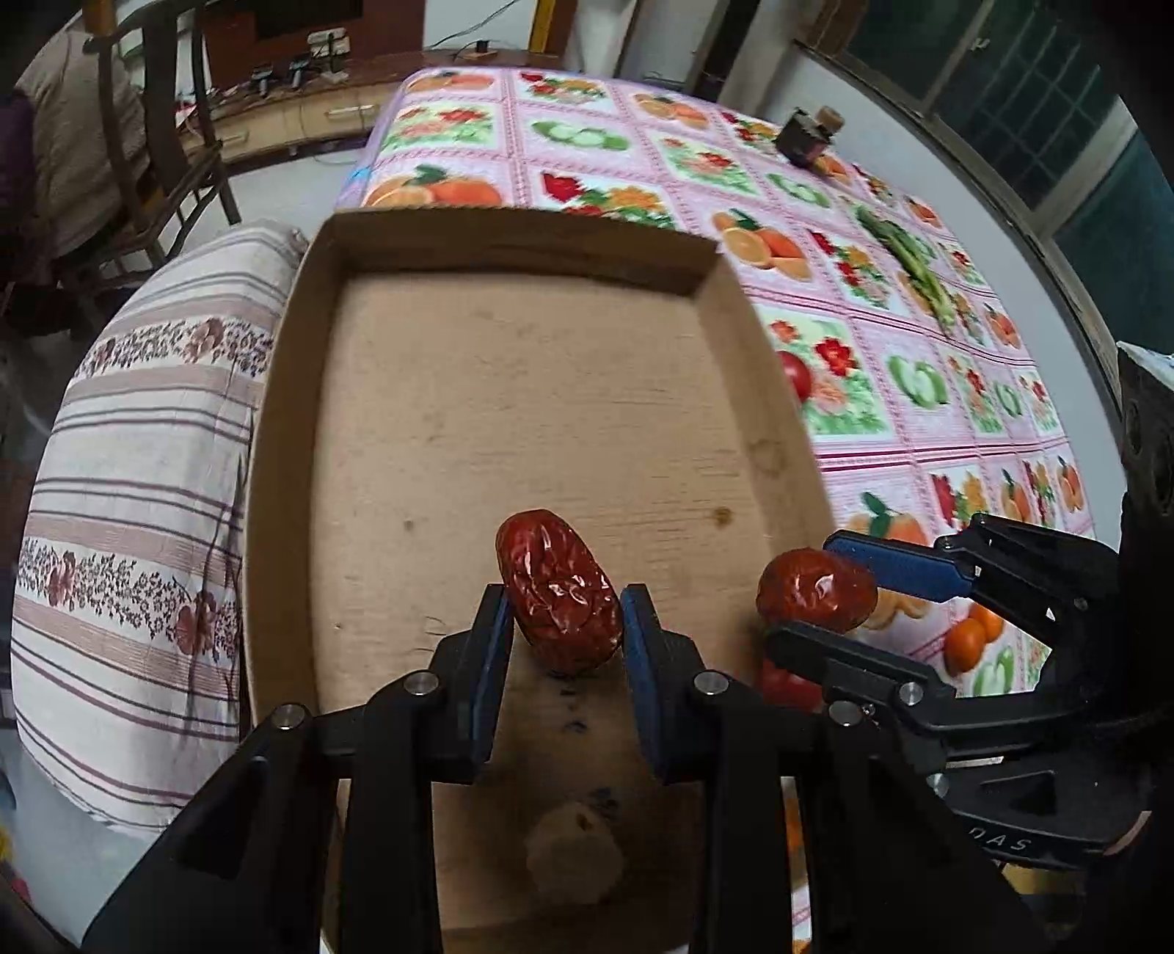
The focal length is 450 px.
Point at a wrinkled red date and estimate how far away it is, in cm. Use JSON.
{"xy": [560, 591], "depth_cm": 10.9}
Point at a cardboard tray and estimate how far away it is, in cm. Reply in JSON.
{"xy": [287, 412], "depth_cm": 13.7}
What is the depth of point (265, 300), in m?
0.43
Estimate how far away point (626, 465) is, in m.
0.19
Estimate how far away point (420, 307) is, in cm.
19.3
